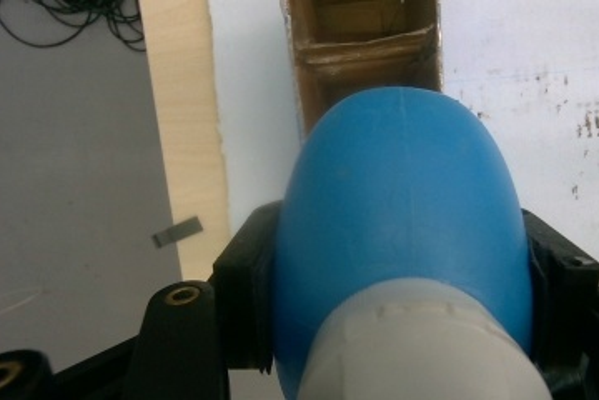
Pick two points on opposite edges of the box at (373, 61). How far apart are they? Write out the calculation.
Real size ≈ 10.4 cm
Edges: (292, 68), (440, 57)
Size in the image = √((440 − 292)² + (68 − 57)²) = 148 px
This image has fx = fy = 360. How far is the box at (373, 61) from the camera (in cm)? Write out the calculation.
Distance = focal length × real size / size in the image = 360 × 10.4 / 148 = 25.3 cm
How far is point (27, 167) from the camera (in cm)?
111.0
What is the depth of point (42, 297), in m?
1.165
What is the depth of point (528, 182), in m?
0.424
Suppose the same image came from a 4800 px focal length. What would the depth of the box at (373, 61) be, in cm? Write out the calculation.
Distance = focal length × real size / size in the image = 4800 × 10.4 / 148 = 337.3 cm
